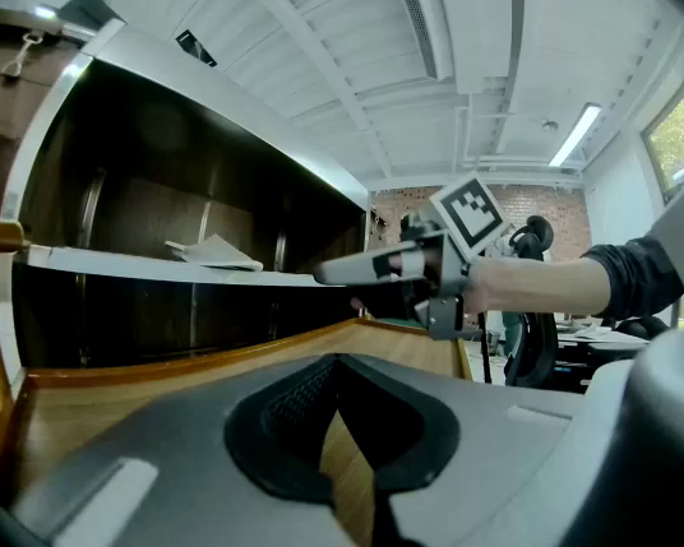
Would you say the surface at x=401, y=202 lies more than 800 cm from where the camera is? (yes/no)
No

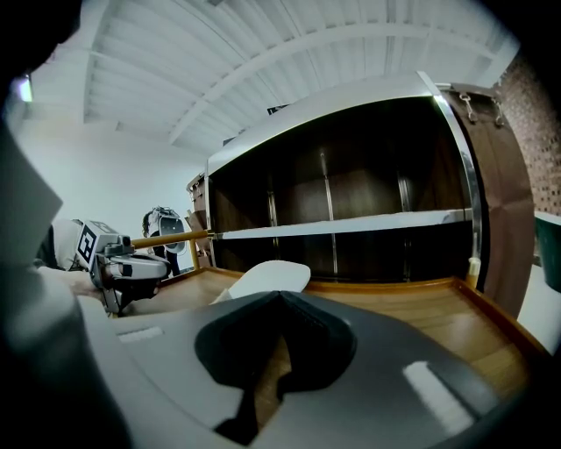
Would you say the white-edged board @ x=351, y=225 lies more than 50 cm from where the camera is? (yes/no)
No

